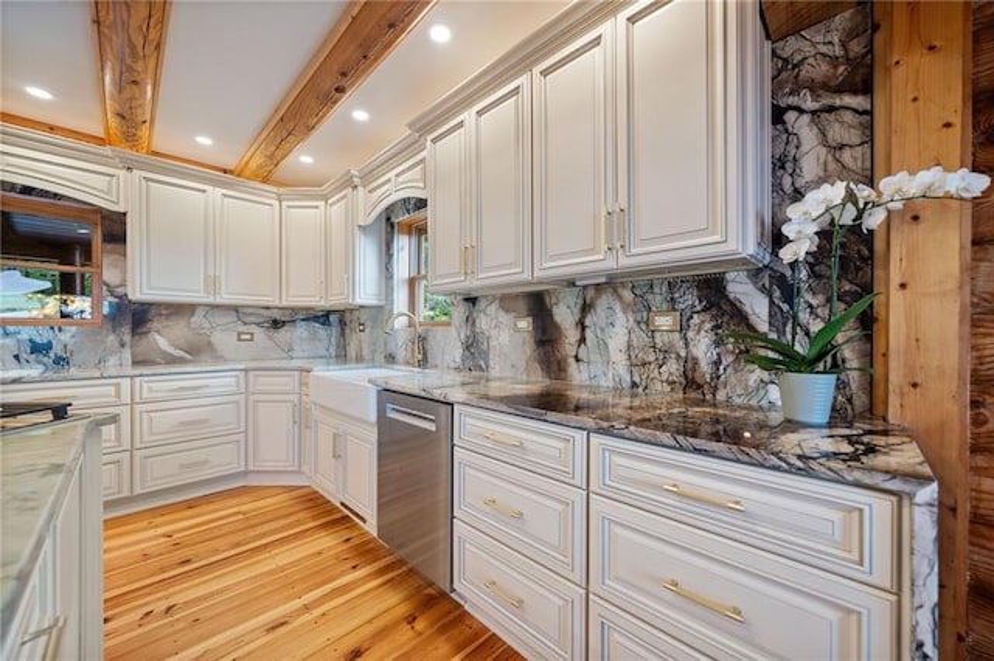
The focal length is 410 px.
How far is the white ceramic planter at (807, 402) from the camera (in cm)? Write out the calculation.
Edges: (778, 383), (836, 383)
Real size ≈ 15.8 cm
Size in the image = 836 - 778 = 58 px
Depth = focal length * real size / size in the image = 410 * 15.8 / 58 = 111.7 cm
